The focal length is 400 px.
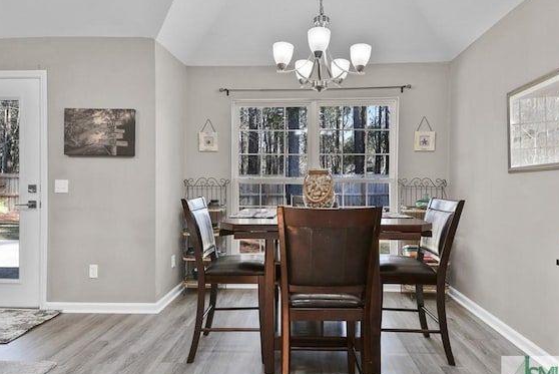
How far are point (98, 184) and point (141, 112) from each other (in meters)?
0.74

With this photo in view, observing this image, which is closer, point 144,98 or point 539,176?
point 539,176

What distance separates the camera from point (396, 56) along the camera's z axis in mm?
4137

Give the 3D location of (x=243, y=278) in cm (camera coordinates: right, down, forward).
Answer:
(-22, 56, 245)

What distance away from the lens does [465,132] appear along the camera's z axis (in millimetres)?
3736

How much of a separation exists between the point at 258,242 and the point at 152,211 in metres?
1.34

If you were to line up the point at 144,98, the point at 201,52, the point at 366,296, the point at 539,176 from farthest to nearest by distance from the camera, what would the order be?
the point at 201,52 > the point at 144,98 > the point at 539,176 > the point at 366,296

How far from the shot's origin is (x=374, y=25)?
3.93 meters

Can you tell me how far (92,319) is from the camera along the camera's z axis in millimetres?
3303

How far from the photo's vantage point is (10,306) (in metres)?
3.52

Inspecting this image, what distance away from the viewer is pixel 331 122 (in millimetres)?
4327

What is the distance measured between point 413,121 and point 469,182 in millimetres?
912

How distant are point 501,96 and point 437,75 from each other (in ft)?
4.03

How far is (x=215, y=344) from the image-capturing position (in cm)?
275

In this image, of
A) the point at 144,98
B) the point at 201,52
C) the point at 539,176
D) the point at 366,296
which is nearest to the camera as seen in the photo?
the point at 366,296

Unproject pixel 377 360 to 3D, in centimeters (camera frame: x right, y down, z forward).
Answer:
(57, 100, 230)

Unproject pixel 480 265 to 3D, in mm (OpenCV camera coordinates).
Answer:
(1737, 675, 3418)

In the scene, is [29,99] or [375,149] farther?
[375,149]

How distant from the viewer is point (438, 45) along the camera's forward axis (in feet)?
13.1

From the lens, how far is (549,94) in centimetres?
241

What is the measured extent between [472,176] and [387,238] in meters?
1.84

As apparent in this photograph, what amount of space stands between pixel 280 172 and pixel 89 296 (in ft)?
7.20

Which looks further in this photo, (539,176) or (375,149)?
(375,149)
